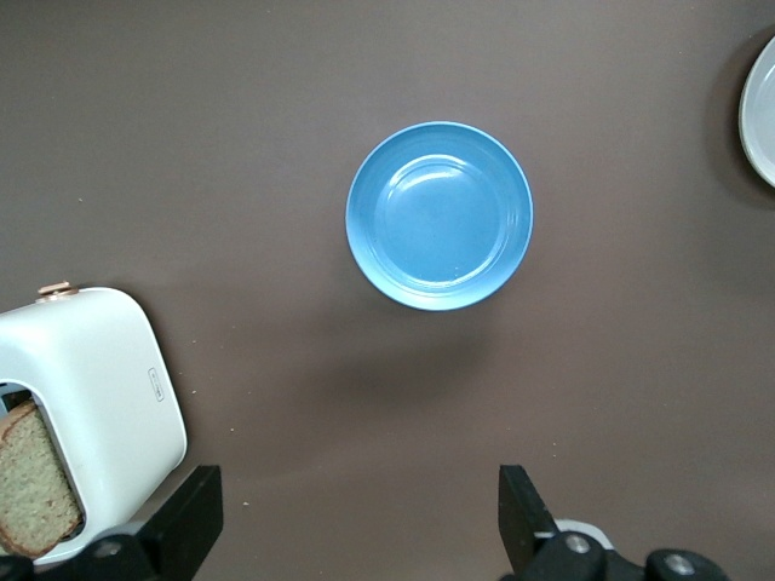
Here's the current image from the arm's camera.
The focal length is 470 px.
Looking at this frame, how far are the fingertips from the slice seen at (39, 505) (inches)?

14.1 in

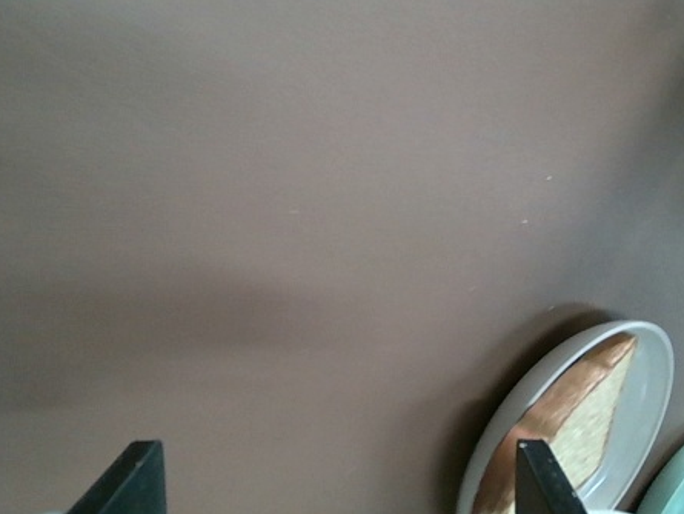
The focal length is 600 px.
Looking at this frame, how far are the fingertips from the slice seen at (571, 416) (inches)?

7.6 in

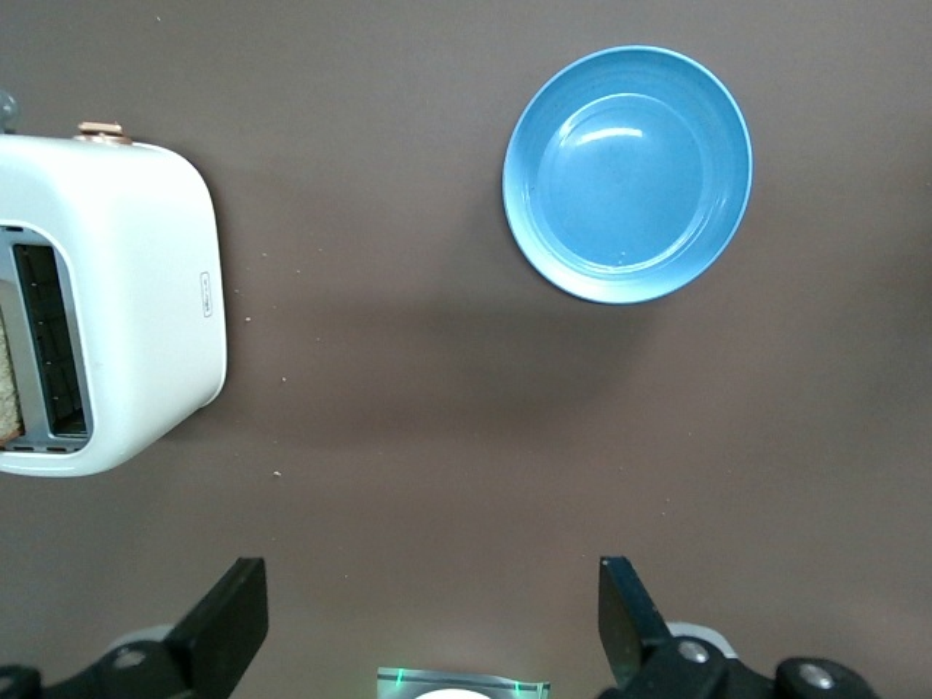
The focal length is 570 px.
Looking at this frame, how far are the fingertips from the blue plate seen at (626, 181) (inches)?

15.5 in

